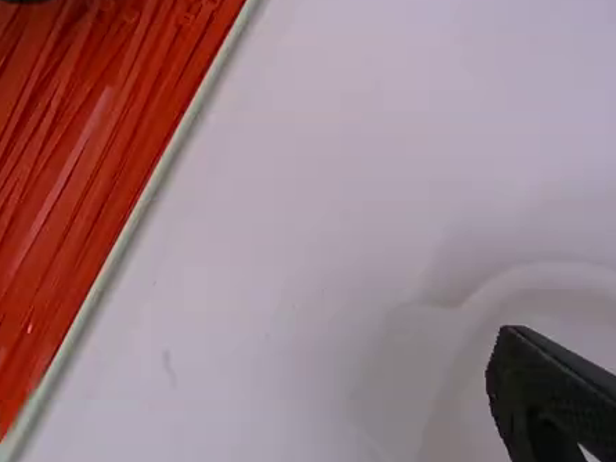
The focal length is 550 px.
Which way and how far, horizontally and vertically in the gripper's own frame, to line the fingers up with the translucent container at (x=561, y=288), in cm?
12.8cm right / 6.3cm down
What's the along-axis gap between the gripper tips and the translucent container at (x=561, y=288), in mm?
98mm
